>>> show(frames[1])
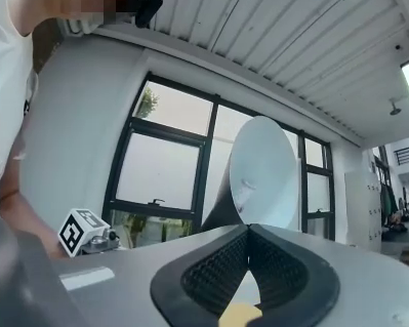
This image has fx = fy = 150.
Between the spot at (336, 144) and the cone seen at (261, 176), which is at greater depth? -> spot at (336, 144)
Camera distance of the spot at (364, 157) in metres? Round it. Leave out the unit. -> 2.6
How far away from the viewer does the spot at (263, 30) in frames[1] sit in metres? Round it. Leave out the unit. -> 1.2
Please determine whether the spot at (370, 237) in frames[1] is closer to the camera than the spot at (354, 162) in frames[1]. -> yes
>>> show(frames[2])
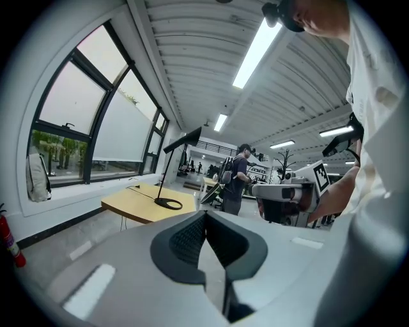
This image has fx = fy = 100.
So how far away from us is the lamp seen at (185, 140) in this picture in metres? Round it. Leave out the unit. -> 0.7
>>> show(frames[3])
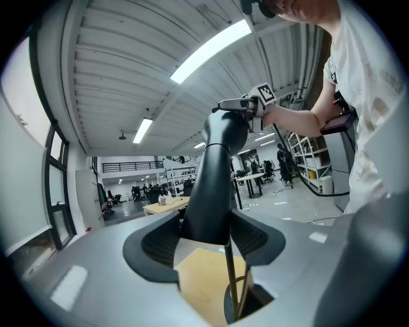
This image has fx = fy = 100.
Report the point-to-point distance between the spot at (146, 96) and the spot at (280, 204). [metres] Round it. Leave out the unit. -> 4.1
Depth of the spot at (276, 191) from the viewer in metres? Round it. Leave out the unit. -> 3.1
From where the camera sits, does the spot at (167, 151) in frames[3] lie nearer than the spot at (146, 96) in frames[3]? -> no
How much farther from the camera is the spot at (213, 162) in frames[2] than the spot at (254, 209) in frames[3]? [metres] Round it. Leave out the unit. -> 2.9
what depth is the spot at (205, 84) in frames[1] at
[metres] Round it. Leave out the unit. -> 1.9
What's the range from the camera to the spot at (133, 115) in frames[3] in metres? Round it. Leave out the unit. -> 1.8
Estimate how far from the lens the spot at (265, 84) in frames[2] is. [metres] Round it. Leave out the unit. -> 1.3
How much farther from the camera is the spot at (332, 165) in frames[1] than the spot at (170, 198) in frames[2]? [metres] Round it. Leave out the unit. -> 1.7
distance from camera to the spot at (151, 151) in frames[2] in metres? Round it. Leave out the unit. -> 3.0
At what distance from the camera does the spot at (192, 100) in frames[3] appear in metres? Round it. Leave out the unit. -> 2.0
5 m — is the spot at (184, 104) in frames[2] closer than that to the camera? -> yes
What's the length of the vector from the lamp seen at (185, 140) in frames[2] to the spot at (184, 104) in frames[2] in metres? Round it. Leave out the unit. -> 2.8
